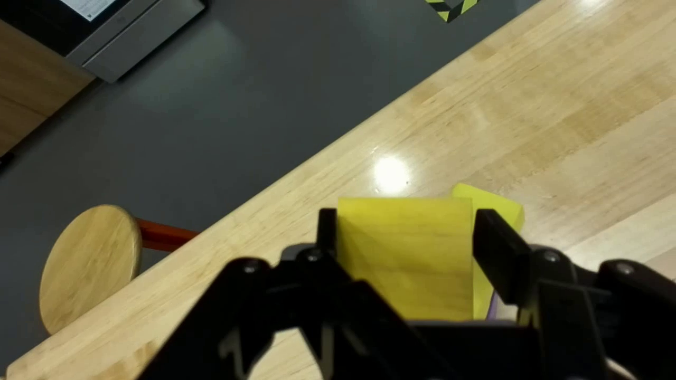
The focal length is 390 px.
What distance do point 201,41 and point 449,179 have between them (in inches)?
93.97

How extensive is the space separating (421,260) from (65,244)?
1194 millimetres

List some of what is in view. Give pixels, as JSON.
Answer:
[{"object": "yellow arch block", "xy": [494, 205]}]

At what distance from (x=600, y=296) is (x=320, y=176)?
0.272 meters

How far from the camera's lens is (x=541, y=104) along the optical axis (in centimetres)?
29.8

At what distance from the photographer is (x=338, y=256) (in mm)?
155

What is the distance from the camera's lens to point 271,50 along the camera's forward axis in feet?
6.667

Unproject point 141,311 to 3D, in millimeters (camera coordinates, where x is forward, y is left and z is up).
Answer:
(406, 206, -127)

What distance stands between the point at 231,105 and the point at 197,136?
0.245 metres

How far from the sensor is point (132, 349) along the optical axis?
0.394 metres

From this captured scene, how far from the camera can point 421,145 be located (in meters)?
0.330

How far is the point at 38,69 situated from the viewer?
2.215 m

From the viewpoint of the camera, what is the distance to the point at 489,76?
325mm

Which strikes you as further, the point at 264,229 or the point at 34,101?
the point at 34,101

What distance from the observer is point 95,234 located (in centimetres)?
99.8

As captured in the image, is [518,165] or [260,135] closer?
[518,165]

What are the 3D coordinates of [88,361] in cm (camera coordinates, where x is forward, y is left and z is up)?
(41.7, 26.8, -18.4)

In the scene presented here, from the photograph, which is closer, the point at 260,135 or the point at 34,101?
the point at 260,135
